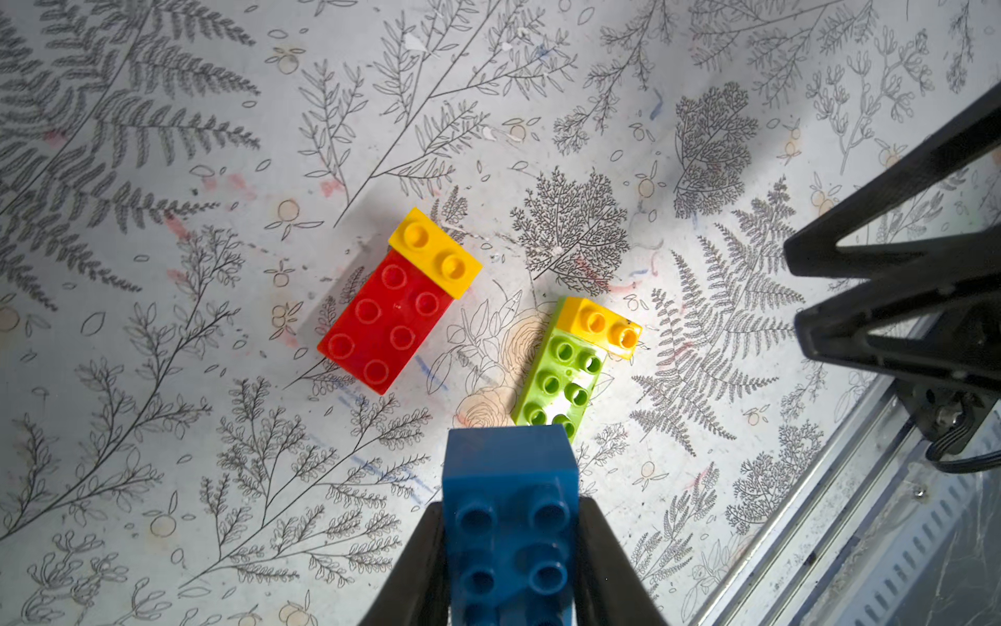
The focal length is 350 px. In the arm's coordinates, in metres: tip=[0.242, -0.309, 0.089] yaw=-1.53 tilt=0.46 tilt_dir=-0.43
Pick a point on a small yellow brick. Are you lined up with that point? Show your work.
Small yellow brick: pixel (418, 240)
Spot straight below the gripper: (507, 514)
Gap right in the picture ≈ -0.022 m
Gap up in the picture ≈ 0.073 m
Picture right, in the arm's axes = (cos(yaw), sin(yaw)) = (cos(-1.53), sin(-1.53)) = (0.041, -0.999)
Picture up, in the arm's axes = (-sin(yaw), cos(yaw)) = (0.999, 0.041)
Move = gap right * picture right + gap up * picture up = -0.022 * (0.041, -0.999) + 0.073 * (0.999, 0.041) = (0.072, 0.025) m
Target = tip + move = (0.242, -0.309) + (0.072, 0.025) = (0.314, -0.284) m
Length of the move = sqrt(0.072^2 + 0.025^2) = 0.076 m
Lined up (within 0.02 m)? 0.076 >= 0.02, so no
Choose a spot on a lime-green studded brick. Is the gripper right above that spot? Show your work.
Lime-green studded brick: pixel (568, 363)
Spot straight below the gripper: (507, 514)
Gap right in the picture ≈ 0.047 m
Gap up in the picture ≈ 0.023 m
Picture right, in the arm's axes = (cos(yaw), sin(yaw)) = (cos(-1.53), sin(-1.53)) = (0.041, -0.999)
Picture up, in the arm's axes = (-sin(yaw), cos(yaw)) = (0.999, 0.041)
Move = gap right * picture right + gap up * picture up = 0.047 * (0.041, -0.999) + 0.023 * (0.999, 0.041) = (0.025, -0.046) m
Target = tip + move = (0.242, -0.309) + (0.025, -0.046) = (0.267, -0.355) m
Length of the move = sqrt(0.025^2 + (-0.046)^2) = 0.052 m
Lined up (within 0.02 m)? 0.052 >= 0.02, so no
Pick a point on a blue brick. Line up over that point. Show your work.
Blue brick: pixel (509, 474)
Spot straight below the gripper: (507, 514)
Gap right in the picture ≈ -0.002 m
Gap up in the picture ≈ 0.018 m
Picture right, in the arm's axes = (cos(yaw), sin(yaw)) = (cos(-1.53), sin(-1.53)) = (0.041, -0.999)
Picture up, in the arm's axes = (-sin(yaw), cos(yaw)) = (0.999, 0.041)
Move = gap right * picture right + gap up * picture up = -0.002 * (0.041, -0.999) + 0.018 * (0.999, 0.041) = (0.018, 0.003) m
Target = tip + move = (0.242, -0.309) + (0.018, 0.003) = (0.260, -0.306) m
Length of the move = sqrt(0.018^2 + 0.003^2) = 0.018 m
Already lined up (within 0.02 m)? 0.018 < 0.02, so yes
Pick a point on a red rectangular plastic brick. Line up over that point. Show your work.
Red rectangular plastic brick: pixel (398, 307)
Spot straight below the gripper: (507, 514)
Gap right in the picture ≈ -0.031 m
Gap up in the picture ≈ 0.050 m
Picture right, in the arm's axes = (cos(yaw), sin(yaw)) = (cos(-1.53), sin(-1.53)) = (0.041, -0.999)
Picture up, in the arm's axes = (-sin(yaw), cos(yaw)) = (0.999, 0.041)
Move = gap right * picture right + gap up * picture up = -0.031 * (0.041, -0.999) + 0.050 * (0.999, 0.041) = (0.049, 0.033) m
Target = tip + move = (0.242, -0.309) + (0.049, 0.033) = (0.291, -0.276) m
Length of the move = sqrt(0.049^2 + 0.033^2) = 0.059 m
Already lined up (within 0.02 m)? 0.059 >= 0.02, so no
